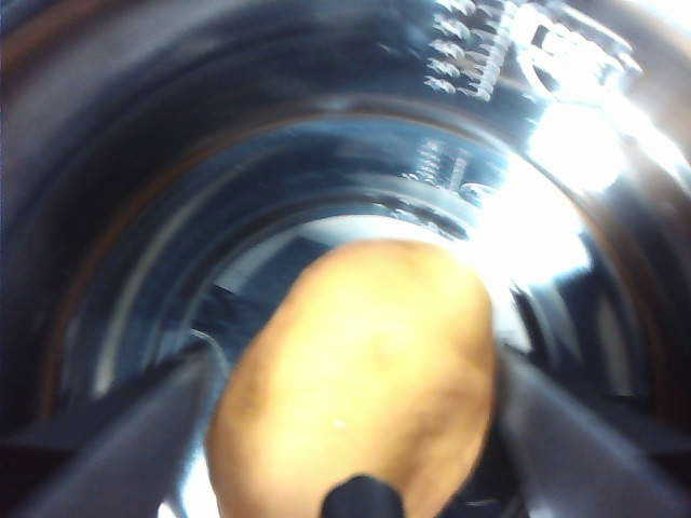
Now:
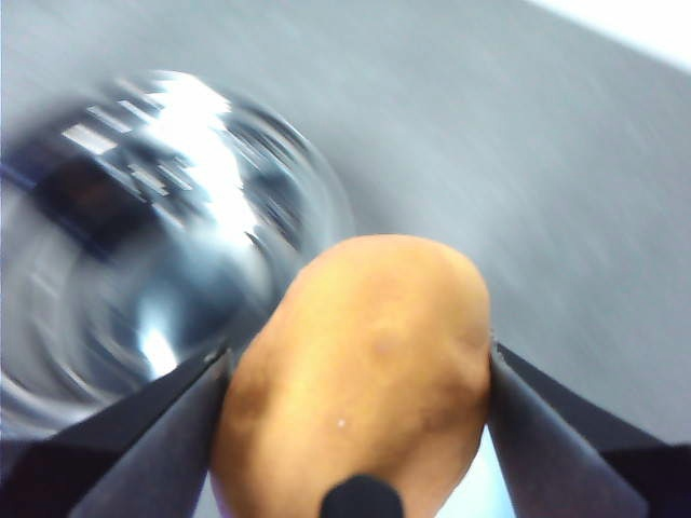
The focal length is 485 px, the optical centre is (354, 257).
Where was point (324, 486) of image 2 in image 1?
moved
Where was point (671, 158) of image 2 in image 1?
out of view
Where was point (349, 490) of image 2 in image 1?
on the gripper
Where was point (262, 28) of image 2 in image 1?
out of view
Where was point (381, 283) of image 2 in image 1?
moved
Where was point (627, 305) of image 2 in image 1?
out of view
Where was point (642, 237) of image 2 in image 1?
out of view
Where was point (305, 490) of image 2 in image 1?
moved
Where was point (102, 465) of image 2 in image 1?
on the gripper
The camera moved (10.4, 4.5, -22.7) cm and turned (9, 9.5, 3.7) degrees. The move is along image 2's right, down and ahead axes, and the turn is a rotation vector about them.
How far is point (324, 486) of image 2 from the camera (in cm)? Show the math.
In image 1: it moved, so can't triangulate
Depth by eye ≈ 8.2 cm
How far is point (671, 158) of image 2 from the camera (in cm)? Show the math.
In image 1: out of view, so can't triangulate
Depth by eye ≈ 49.4 cm
